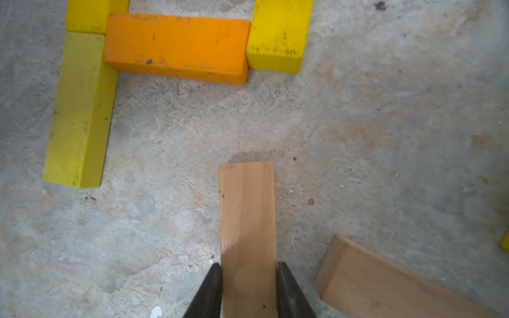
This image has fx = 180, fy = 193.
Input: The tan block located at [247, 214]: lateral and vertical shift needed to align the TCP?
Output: To aim the arm at the tan block located at [247, 214], jog it 0.0cm left and 2.8cm up.
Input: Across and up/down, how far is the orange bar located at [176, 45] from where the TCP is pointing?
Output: Getting the TCP in line with the orange bar located at [176, 45] takes 4.1cm left and 10.1cm up.
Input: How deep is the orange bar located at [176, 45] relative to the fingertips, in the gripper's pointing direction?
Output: The remaining forward travel before the fingers are even with the orange bar located at [176, 45] is 5.8cm.
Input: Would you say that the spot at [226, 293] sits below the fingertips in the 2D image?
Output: Yes.
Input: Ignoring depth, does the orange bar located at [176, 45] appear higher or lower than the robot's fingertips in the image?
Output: The orange bar located at [176, 45] is higher in the image.
